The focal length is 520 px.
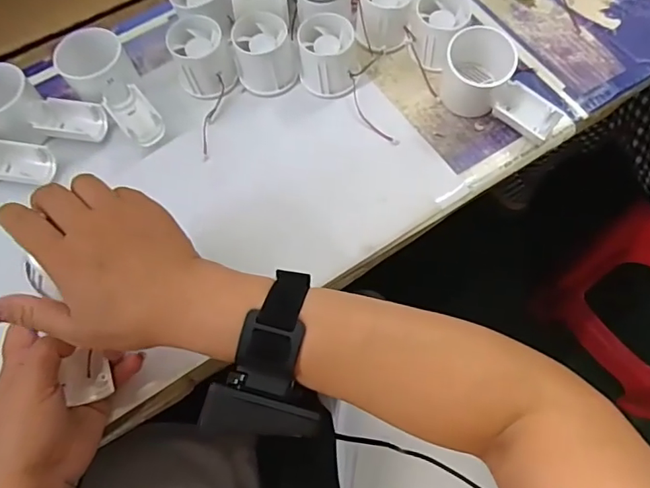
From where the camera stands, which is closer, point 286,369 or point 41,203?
point 286,369

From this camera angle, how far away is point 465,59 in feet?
1.541

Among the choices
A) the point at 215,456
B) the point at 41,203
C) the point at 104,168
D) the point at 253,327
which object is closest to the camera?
the point at 253,327

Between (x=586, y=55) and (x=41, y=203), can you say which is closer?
(x=41, y=203)

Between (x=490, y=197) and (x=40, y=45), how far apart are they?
84.1 cm

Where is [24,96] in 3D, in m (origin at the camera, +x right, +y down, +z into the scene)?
(-0.262, -0.129, 0.480)

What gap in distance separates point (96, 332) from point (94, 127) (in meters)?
0.255

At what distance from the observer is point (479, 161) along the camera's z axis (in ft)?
1.504

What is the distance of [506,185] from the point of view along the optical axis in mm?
1092

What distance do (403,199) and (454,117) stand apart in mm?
99

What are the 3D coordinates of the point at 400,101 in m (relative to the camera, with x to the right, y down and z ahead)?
(0.074, -0.134, 0.493)

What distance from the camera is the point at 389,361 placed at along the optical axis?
29.8cm

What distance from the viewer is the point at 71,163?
49.2 centimetres

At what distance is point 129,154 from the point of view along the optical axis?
1.612 feet

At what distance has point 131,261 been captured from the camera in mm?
306

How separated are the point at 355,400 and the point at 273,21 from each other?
0.360m

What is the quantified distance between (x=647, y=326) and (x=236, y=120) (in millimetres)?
974

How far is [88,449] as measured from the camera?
1.170 ft

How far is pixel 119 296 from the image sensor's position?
0.304 meters

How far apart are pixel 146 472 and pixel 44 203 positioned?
353mm

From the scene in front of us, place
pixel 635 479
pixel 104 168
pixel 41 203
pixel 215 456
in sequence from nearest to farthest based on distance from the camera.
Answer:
pixel 635 479
pixel 41 203
pixel 104 168
pixel 215 456

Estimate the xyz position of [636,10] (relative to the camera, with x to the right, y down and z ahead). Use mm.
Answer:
(320, -238, 519)

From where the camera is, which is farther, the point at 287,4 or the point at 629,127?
the point at 629,127
